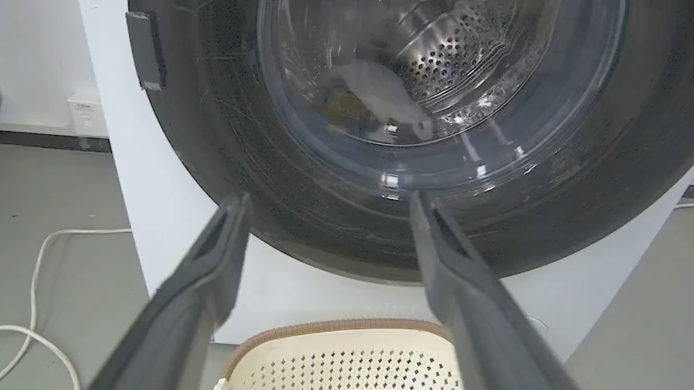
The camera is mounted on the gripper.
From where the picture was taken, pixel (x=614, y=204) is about 37.6 cm away.
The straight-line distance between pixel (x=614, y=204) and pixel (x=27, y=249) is 95.7 cm.
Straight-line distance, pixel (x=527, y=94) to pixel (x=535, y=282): 24.4 cm.
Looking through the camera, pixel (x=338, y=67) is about 39.4 cm away.
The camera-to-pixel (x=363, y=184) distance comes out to 42.8 cm.
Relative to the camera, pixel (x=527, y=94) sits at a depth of 39.8 cm.
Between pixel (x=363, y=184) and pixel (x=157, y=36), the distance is 23.6 cm.
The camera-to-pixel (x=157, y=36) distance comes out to 31.1 cm.
